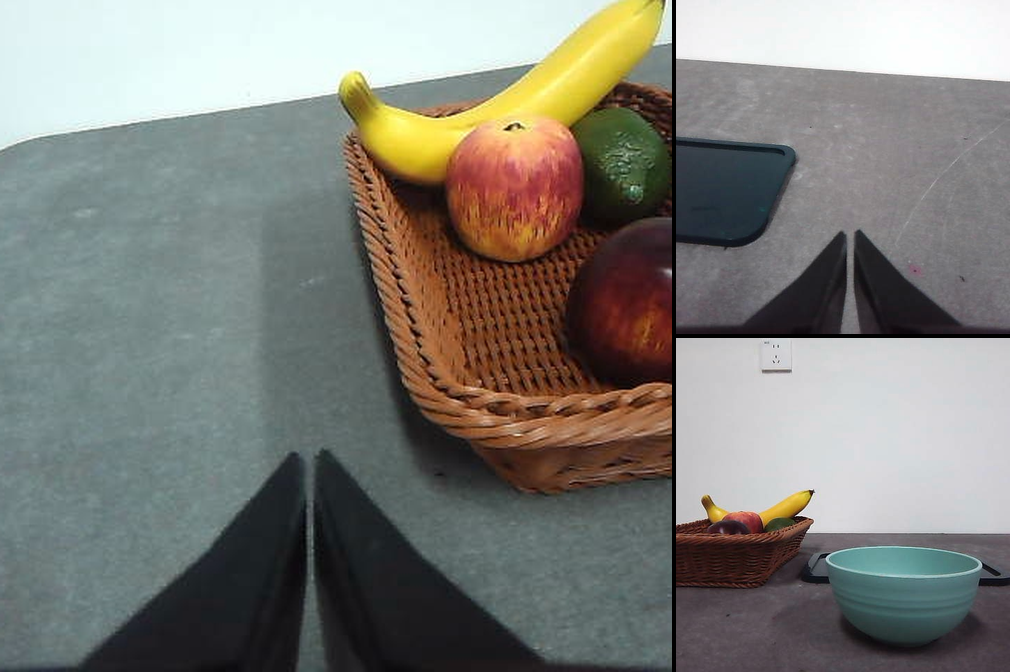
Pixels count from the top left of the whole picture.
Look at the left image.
[request] how far is it the red-and-yellow fruit at pixel (514, 187) to the small green fruit at pixel (623, 162)
In meters, please. Just the number.
[reply] 0.068
[request] If I'm looking through this camera, how far away is the plum at pixel (655, 300)? In meters, please. Just the number.
[reply] 0.257
[request] Give me the depth of the brown wicker basket at pixel (469, 396). In meters, please. Just the number.
[reply] 0.216
[request] Looking at this photo, what's the depth of the small green fruit at pixel (623, 162)? In meters, please. Just the number.
[reply] 0.363
[request] How wide is the red-and-yellow fruit at pixel (514, 187), for grasping purposes? In meters, please. Just the number.
[reply] 0.067
